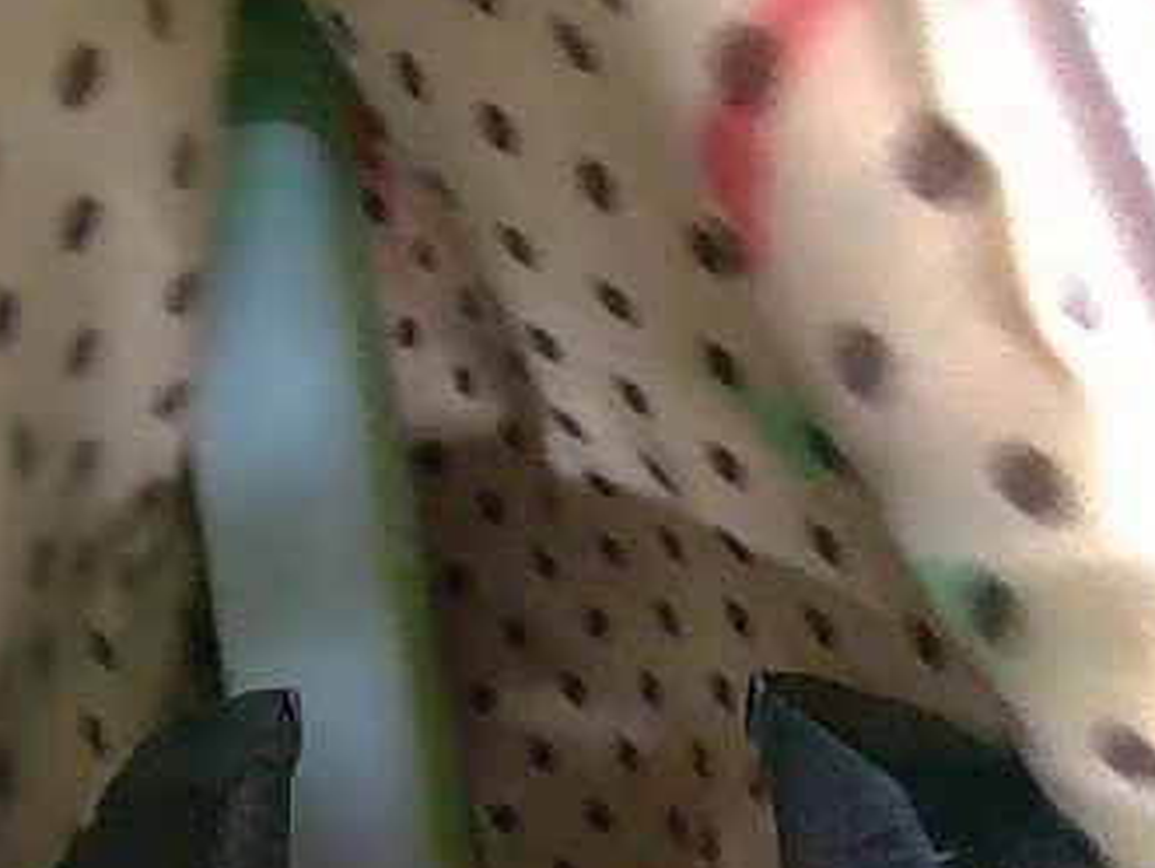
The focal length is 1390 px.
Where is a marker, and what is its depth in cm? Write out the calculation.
Pixel: (313, 614)
Edge pixels: (213, 582), (419, 543)
Apparent size = √((419 − 213)² + (582 − 543)²) = 210 px
True size ≈ 2.0 cm
Distance from the camera = focal length × true size / apparent size = 1390 × 2.0 / 210 = 13.2 cm
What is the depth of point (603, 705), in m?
0.141
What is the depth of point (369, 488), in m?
0.126
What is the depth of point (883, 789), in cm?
7.5
